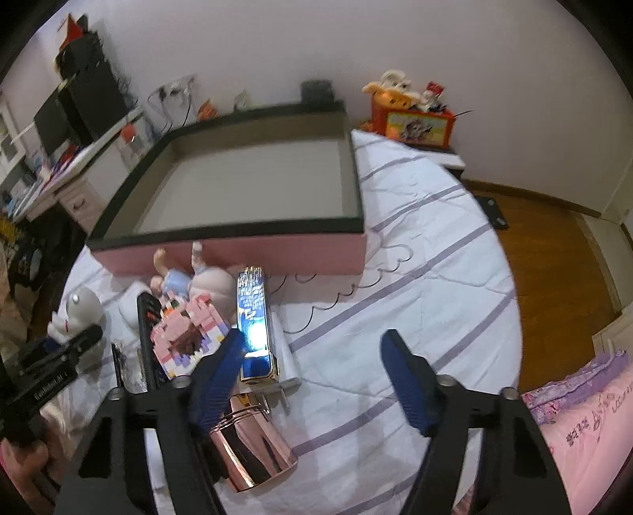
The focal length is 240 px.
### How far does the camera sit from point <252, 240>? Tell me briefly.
From the viewpoint of this photo, point <252, 240> is 0.162 m away.

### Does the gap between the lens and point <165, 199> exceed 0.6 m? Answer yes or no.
No.

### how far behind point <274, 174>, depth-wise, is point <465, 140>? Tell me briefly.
With point <274, 174> set to zero depth, point <465, 140> sits at 0.709 m.

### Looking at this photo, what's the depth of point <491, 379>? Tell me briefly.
Along the camera's viewing axis, point <491, 379> is 0.129 m out.

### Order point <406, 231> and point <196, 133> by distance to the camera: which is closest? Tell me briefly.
In the depth comparison of point <406, 231> and point <196, 133>, the closer one is point <406, 231>.

